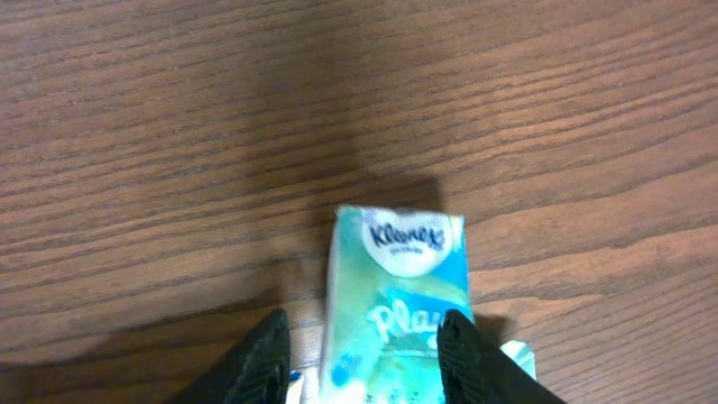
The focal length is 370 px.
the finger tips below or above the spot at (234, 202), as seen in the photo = below
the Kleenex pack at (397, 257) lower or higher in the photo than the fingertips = higher
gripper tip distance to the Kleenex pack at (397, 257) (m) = 0.04
